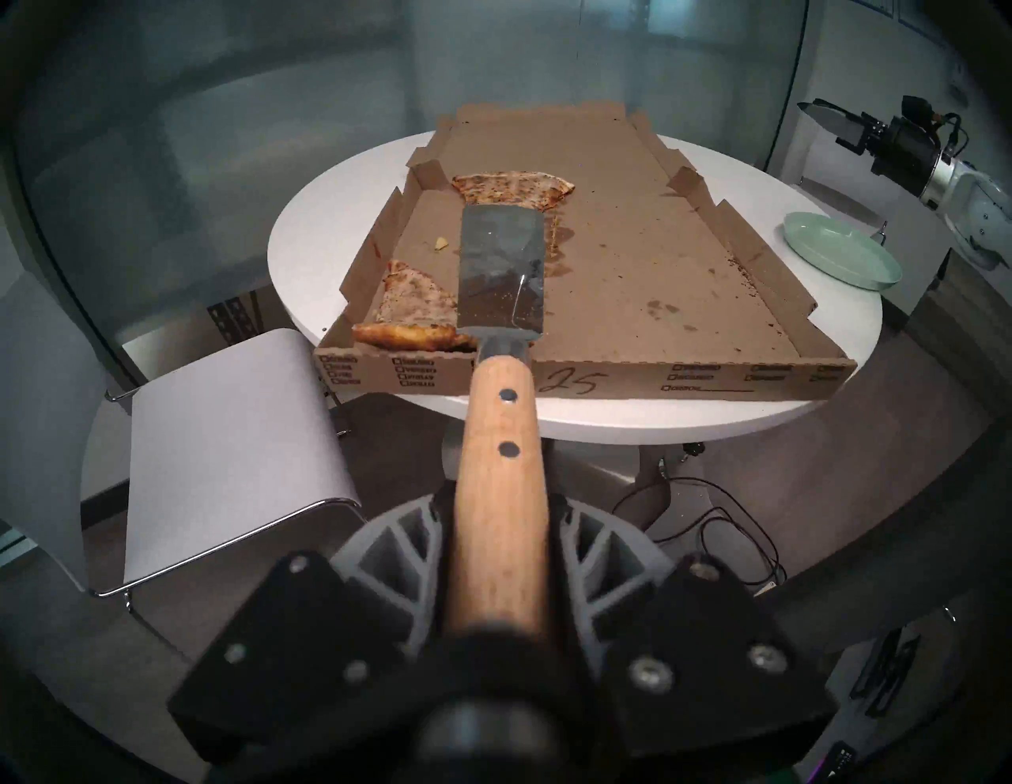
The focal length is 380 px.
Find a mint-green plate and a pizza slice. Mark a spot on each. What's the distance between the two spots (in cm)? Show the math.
Mint-green plate: pixel (827, 243), depth ~ 49.1 cm
Pizza slice: pixel (525, 189), depth ~ 52.4 cm
Gap in the image plane ~ 45.2 cm
Depth gap = 52.4 - 49.1 = 3.3 cm
Straight-line distance = sqrt(gap in the image plane**2 + depth gap**2) = sqrt(45.2**2 + 3.3**2) = 45.3 cm
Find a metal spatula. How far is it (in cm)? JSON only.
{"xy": [500, 515], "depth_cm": 10.2}
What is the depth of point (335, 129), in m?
0.779
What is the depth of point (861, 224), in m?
1.323
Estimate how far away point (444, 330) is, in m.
0.257
